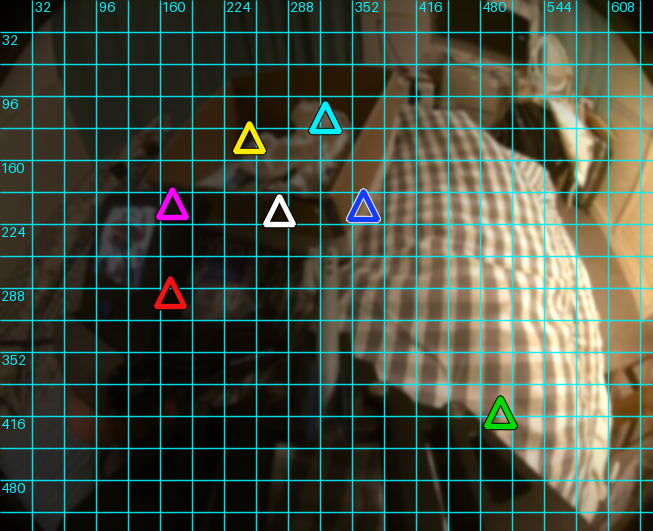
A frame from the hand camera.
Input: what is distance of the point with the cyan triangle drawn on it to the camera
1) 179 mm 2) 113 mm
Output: 1)
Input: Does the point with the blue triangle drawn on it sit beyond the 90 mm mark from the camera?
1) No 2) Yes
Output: 2)
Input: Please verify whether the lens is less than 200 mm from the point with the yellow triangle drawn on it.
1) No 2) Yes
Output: 1)
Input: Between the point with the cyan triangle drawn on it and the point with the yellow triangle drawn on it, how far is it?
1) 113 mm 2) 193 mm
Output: 2)
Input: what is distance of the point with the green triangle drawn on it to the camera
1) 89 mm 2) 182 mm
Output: 1)
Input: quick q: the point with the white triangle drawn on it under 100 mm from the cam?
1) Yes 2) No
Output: 2)
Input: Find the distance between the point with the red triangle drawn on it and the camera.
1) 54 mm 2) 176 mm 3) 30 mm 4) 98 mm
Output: 4)
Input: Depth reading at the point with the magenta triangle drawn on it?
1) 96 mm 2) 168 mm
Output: 1)
